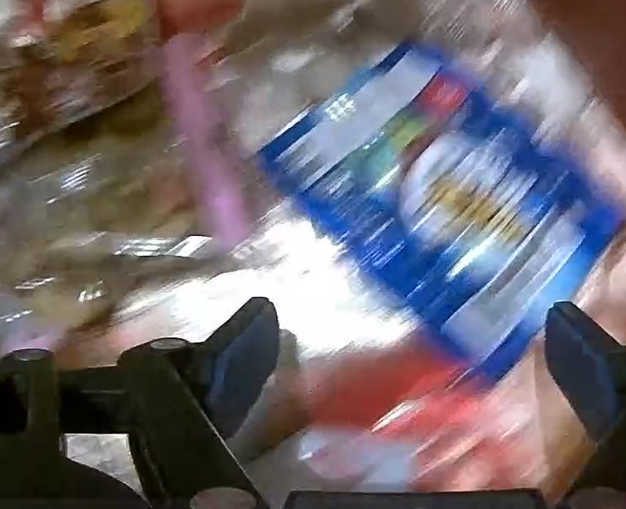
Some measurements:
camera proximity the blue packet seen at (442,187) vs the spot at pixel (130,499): The spot at pixel (130,499).
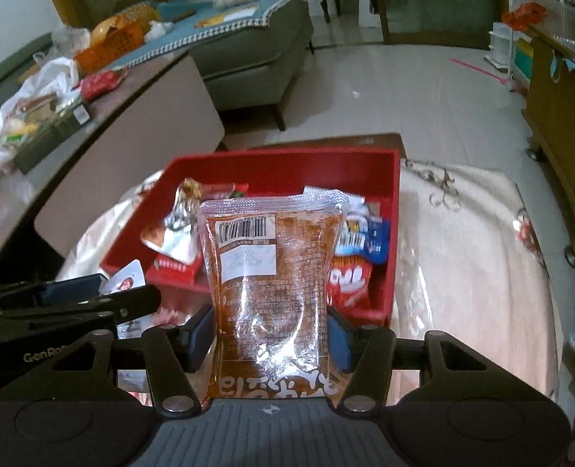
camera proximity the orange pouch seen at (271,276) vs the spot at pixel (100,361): The spot at pixel (100,361).
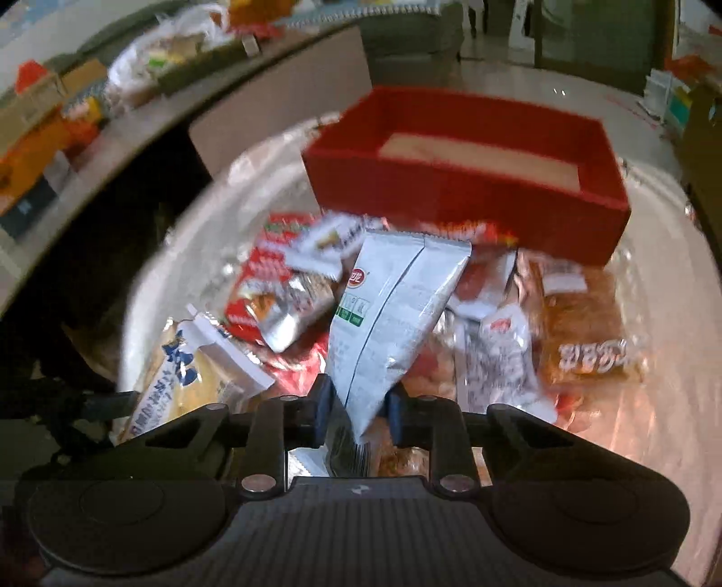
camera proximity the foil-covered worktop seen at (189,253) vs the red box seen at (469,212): The red box.
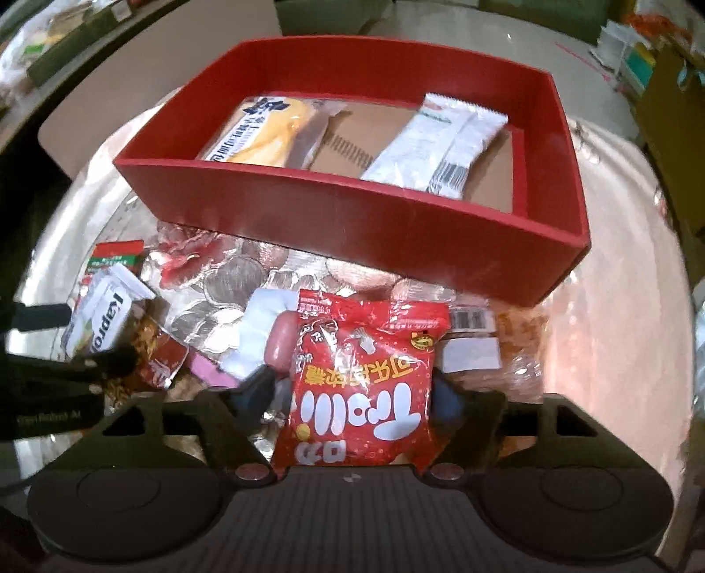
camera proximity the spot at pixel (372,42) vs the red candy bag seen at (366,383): The red candy bag seen at (366,383).
